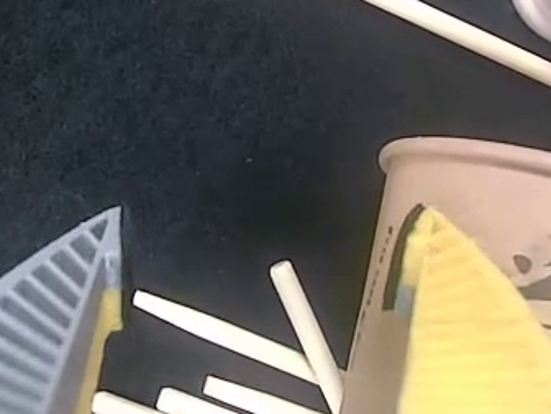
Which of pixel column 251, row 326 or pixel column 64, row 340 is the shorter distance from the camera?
pixel column 64, row 340
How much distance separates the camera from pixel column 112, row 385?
Estimated at 18cm.
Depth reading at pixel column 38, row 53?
It's 17cm away.
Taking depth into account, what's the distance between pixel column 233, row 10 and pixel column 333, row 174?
Somewhere around 5cm.
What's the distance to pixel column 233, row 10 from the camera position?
Close to 18cm.
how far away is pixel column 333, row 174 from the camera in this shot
Somewhere near 19cm.
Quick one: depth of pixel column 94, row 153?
Its depth is about 18cm.
